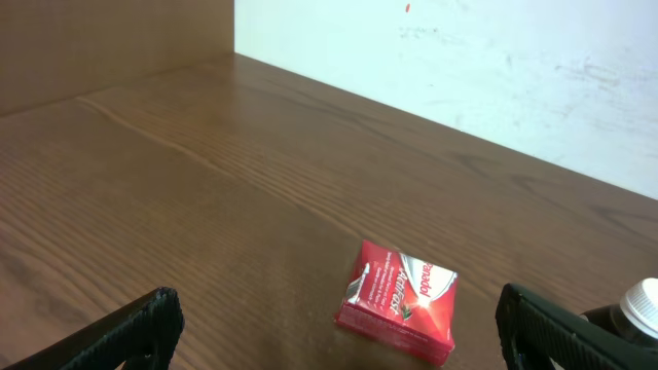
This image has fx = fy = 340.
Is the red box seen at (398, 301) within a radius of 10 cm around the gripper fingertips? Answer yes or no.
No

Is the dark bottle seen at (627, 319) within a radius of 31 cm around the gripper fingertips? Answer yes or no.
Yes

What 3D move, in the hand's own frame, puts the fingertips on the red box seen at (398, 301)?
Right 5.0 cm / down 11.5 cm / forward 11.5 cm

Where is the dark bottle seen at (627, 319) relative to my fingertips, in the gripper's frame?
Right 17.5 cm / down 8.4 cm / forward 7.0 cm

